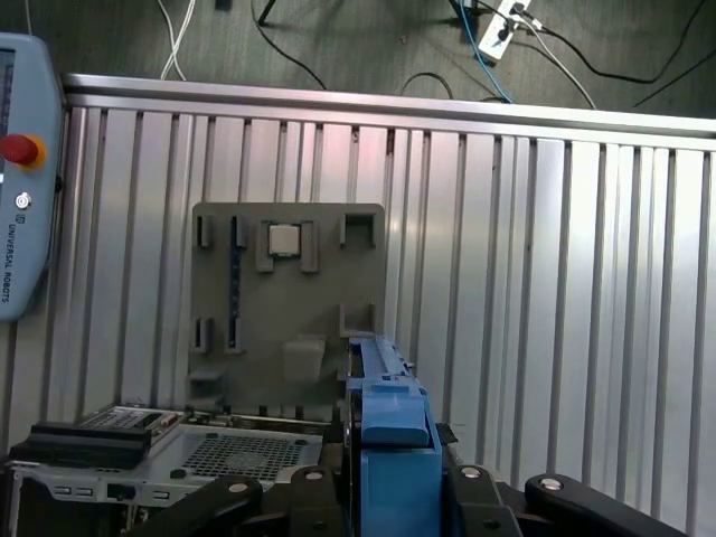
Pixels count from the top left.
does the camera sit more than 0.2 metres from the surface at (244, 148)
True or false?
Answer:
true
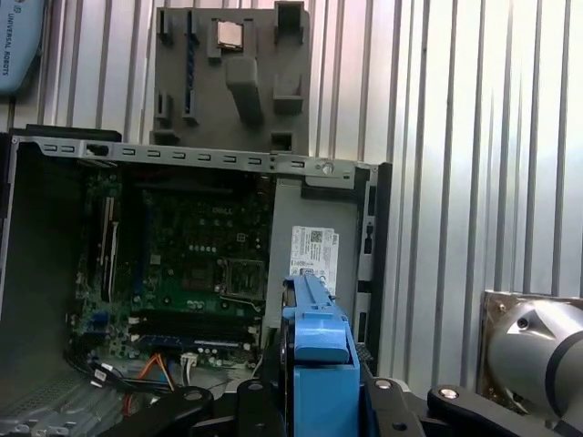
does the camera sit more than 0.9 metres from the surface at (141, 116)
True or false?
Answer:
false
